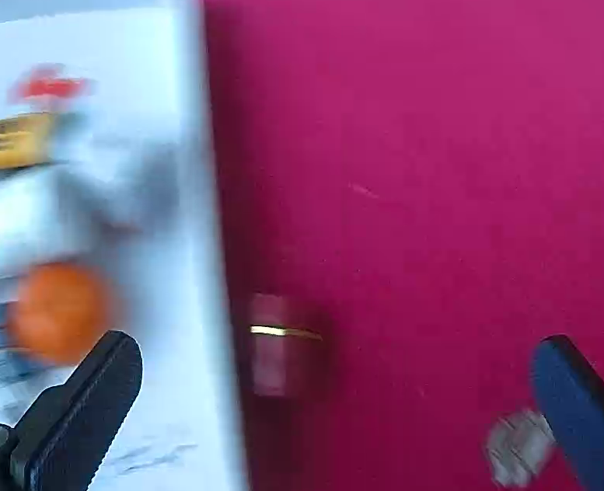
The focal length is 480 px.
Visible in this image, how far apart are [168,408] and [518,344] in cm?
17.4

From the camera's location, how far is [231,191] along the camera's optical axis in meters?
0.228

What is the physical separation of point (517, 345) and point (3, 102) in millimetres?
304

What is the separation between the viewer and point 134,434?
0.179 m

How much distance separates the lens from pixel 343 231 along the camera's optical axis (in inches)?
9.15

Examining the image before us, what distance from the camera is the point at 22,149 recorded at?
6.84 inches

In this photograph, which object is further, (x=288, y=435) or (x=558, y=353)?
(x=288, y=435)

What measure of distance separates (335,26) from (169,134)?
132mm

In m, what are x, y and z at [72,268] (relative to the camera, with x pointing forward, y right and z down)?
(0.172, -0.089, 0.010)

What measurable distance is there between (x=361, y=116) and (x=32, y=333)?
0.199m

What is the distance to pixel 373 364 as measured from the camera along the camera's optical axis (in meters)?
0.212

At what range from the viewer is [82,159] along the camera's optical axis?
6.55 inches

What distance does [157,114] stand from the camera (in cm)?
23.3

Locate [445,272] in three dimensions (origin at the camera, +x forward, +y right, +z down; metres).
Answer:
(0.236, 0.072, 0.014)

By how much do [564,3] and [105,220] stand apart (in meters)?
0.424

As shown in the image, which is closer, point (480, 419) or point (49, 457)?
point (49, 457)

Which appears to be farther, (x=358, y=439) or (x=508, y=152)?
(x=508, y=152)

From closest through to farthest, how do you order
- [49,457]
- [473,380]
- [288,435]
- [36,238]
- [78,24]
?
[49,457] < [36,238] < [288,435] < [473,380] < [78,24]

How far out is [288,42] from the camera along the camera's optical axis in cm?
26.9

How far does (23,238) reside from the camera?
159mm

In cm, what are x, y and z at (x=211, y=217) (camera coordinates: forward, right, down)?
(22.1, -4.2, -1.3)

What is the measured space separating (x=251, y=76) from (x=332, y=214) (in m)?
0.092

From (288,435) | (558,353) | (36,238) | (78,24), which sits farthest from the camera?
(78,24)
